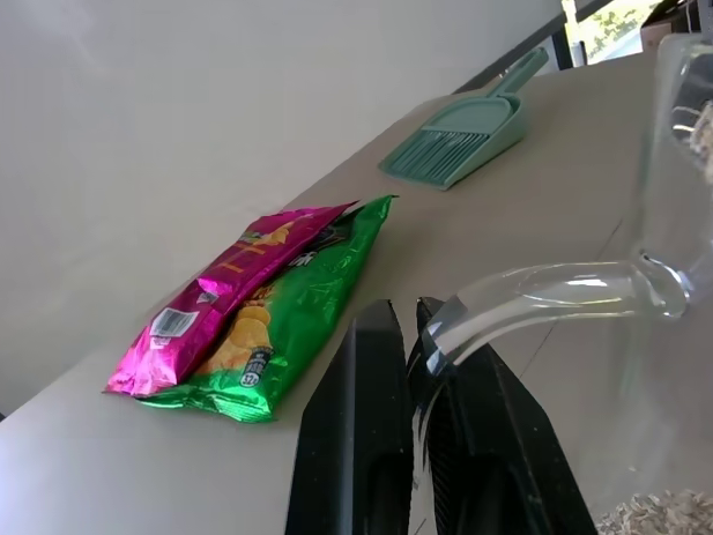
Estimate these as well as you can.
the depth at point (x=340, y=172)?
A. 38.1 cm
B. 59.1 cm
B
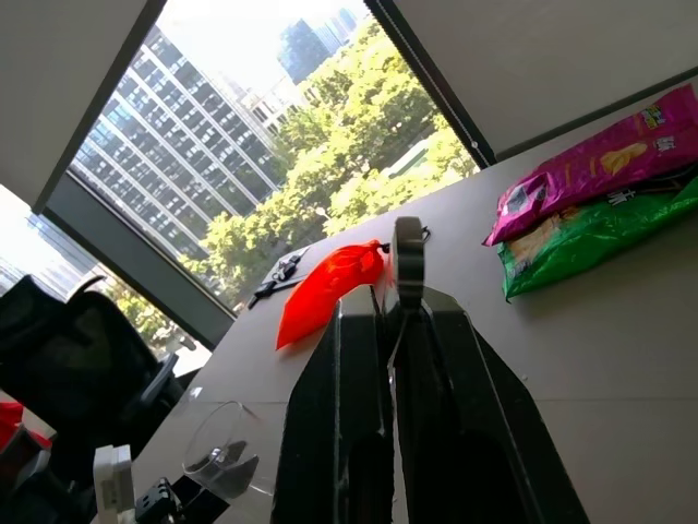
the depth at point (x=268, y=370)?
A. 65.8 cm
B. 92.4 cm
A
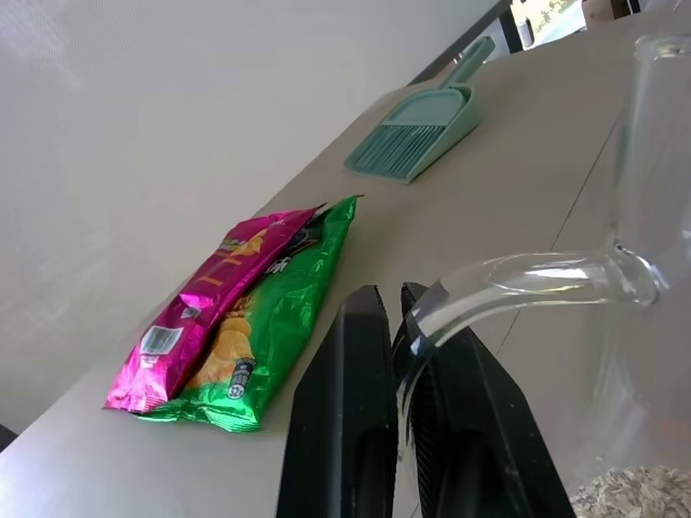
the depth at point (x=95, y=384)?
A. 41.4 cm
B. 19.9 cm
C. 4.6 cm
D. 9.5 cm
A
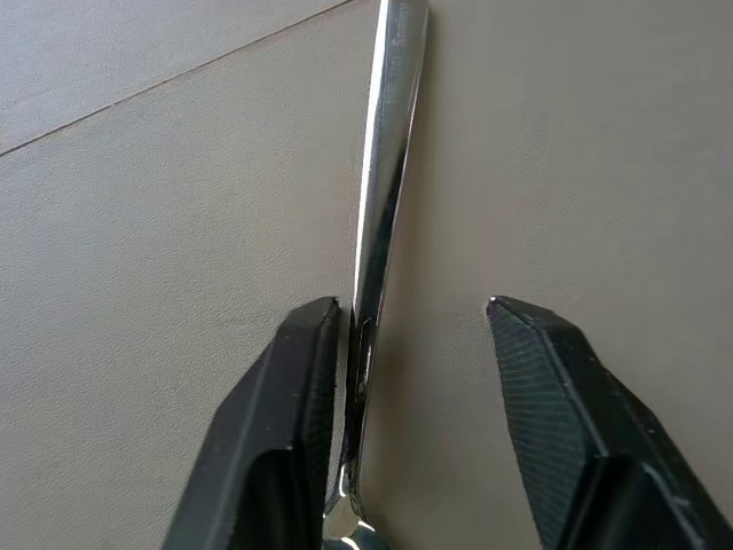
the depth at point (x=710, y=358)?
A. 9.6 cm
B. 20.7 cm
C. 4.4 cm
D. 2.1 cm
A
